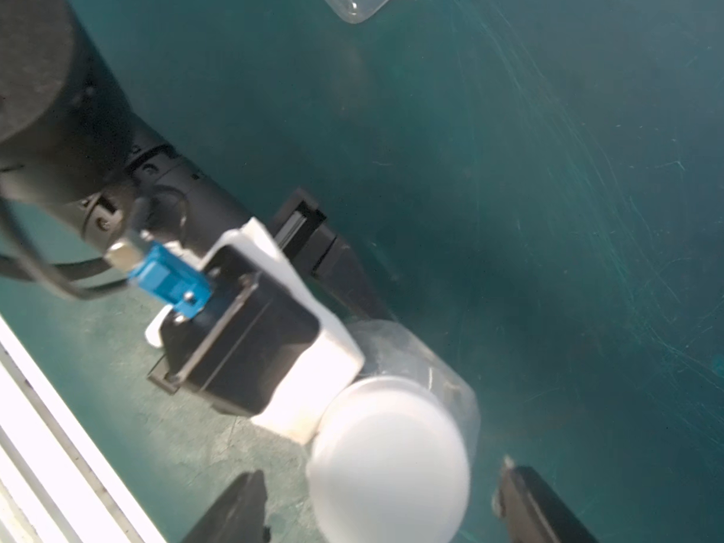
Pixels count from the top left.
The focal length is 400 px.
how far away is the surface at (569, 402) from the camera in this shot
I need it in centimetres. 25.7 cm from the camera.
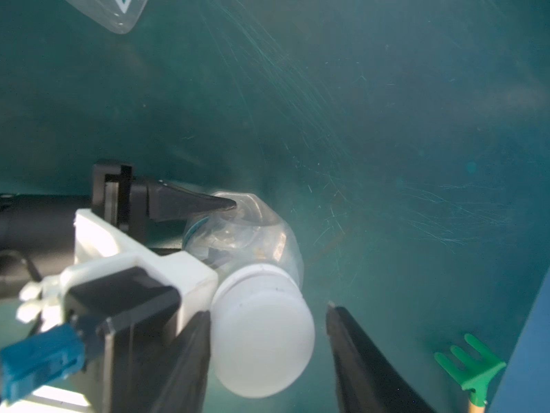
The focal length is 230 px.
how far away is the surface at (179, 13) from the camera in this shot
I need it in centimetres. 20.4 cm from the camera.
